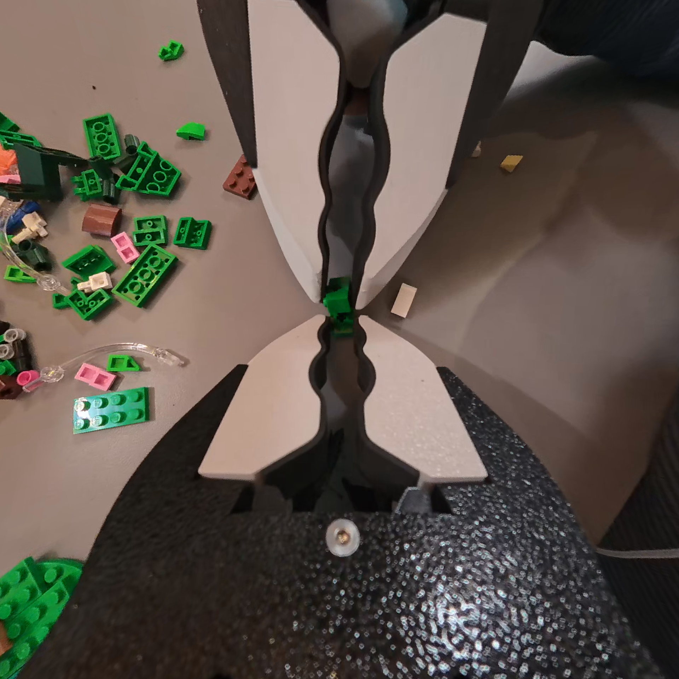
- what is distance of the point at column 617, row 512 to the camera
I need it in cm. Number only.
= 12.9
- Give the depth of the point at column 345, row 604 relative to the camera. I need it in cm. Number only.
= 4.2
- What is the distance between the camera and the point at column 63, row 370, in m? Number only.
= 0.137
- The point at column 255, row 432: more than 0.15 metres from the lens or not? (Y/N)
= N
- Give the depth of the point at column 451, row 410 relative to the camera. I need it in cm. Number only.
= 7.9
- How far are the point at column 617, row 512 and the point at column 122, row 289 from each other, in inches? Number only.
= 10.2
